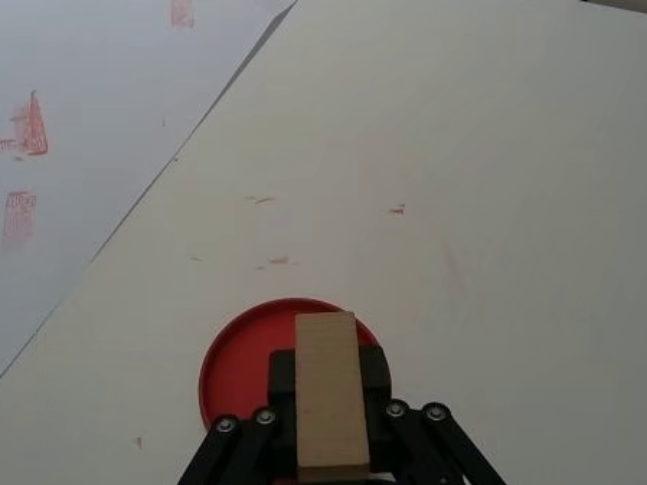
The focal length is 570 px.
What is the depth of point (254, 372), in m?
0.20
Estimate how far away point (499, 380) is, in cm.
20.3
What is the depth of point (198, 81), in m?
0.30
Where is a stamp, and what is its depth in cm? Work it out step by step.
Position in the image: (327, 370)
Opposite edges: (296, 399), (362, 393)
Apparent size = √((362 − 296)² + (399 − 393)²) = 66 px
True size ≈ 1.7 cm
Distance from the camera = focal length × true size ÷ apparent size = 570 × 1.7 ÷ 66 = 14.7 cm
